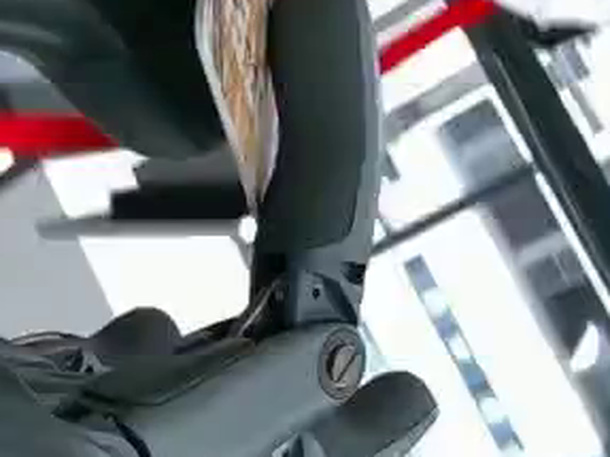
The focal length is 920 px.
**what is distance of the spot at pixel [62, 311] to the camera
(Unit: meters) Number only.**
3.34

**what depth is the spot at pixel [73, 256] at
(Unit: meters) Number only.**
3.32

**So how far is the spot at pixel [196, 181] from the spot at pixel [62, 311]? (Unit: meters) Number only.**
2.25

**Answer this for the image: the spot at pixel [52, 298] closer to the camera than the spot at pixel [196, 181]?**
no

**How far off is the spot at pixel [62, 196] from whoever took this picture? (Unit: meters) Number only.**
3.37

